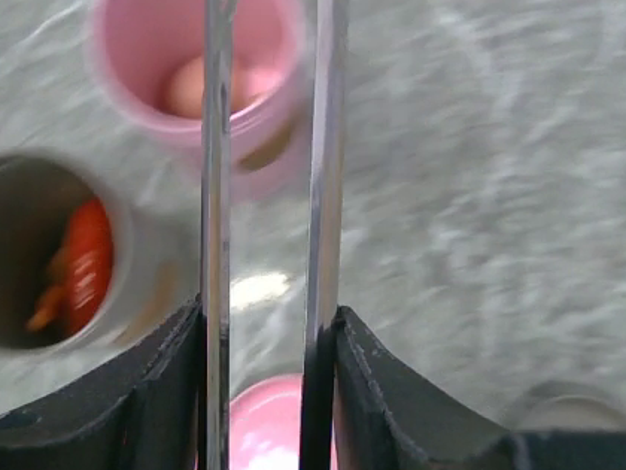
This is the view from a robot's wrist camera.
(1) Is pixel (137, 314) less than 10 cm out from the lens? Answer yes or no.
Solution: no
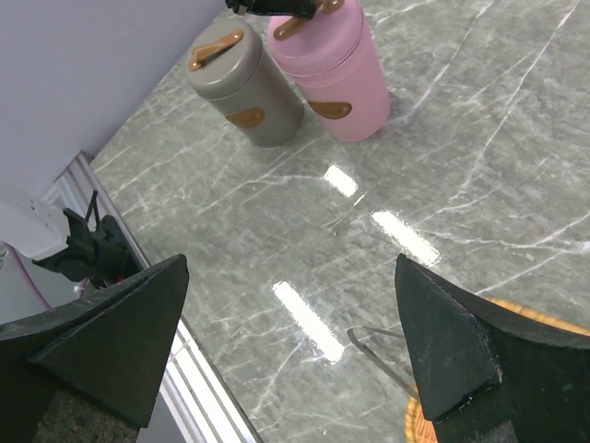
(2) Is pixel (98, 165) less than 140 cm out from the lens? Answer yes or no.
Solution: yes
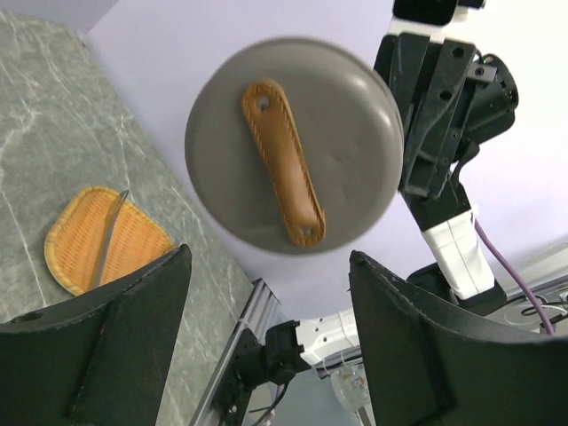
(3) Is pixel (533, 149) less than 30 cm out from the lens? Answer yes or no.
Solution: no
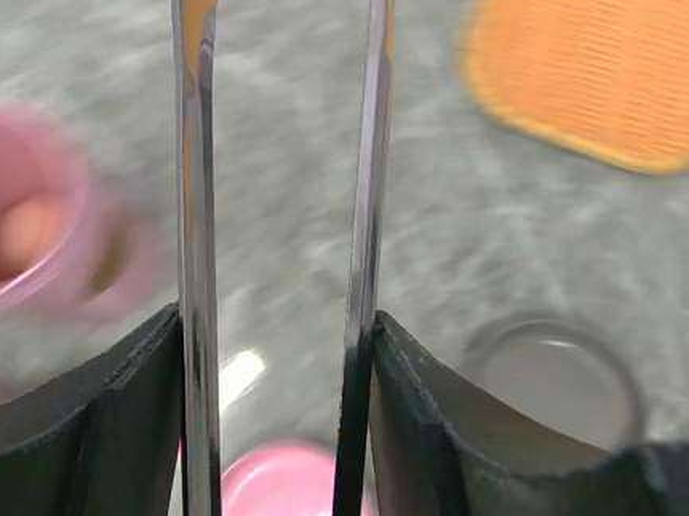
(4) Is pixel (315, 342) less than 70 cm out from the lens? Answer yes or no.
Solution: yes
